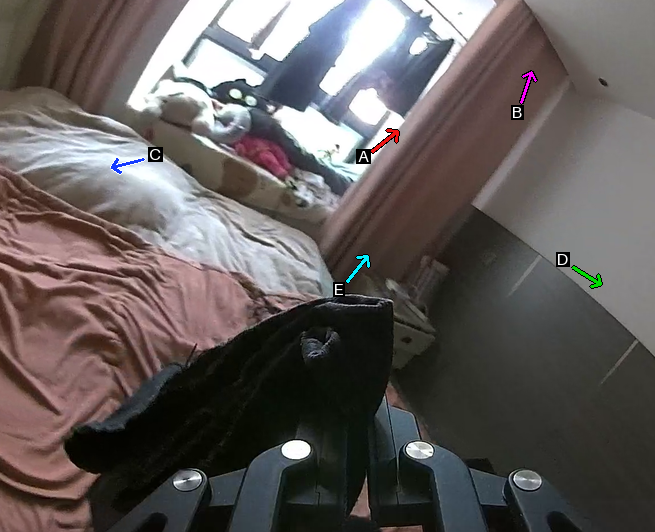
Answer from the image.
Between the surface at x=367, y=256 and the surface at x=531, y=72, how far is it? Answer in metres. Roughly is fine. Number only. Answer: 1.5
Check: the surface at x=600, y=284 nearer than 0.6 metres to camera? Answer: no
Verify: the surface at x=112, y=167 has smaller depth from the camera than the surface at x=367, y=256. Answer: yes
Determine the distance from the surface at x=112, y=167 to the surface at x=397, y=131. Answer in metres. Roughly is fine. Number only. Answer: 1.3
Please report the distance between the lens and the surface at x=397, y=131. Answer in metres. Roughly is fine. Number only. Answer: 1.6
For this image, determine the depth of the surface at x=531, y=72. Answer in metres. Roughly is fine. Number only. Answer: 1.5
